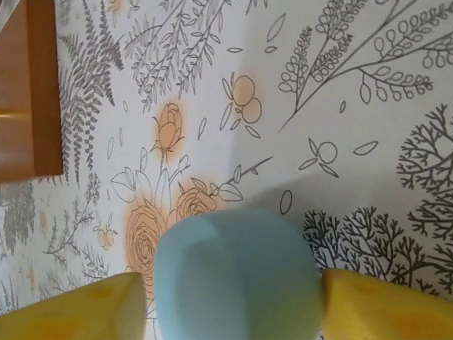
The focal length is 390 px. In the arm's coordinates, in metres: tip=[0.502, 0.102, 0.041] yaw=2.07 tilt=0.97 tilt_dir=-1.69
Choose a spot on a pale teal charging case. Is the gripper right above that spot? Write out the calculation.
Pale teal charging case: at (237, 292)
Spot straight below the gripper: (233, 290)
Offset right in the picture ≈ 0.005 m
Offset up in the picture ≈ 0.002 m
Picture right, in the arm's axes = (cos(yaw), sin(yaw)) = (cos(2.07), sin(2.07)) = (-0.479, 0.878)
Picture up, in the arm's axes = (-sin(yaw), cos(yaw)) = (-0.878, -0.479)
Move = offset right × picture right + offset up × picture up = 0.005 × (-0.479, 0.878) + 0.002 × (-0.878, -0.479) = (-0.004, 0.003) m
Target = tip + move = (0.502, 0.102) + (-0.004, 0.003) = (0.498, 0.105) m
Distance to move = √((-0.004)² + 0.003²) = 0.005 m
Lined up (within 0.02 m)? 0.005 < 0.02, so yes
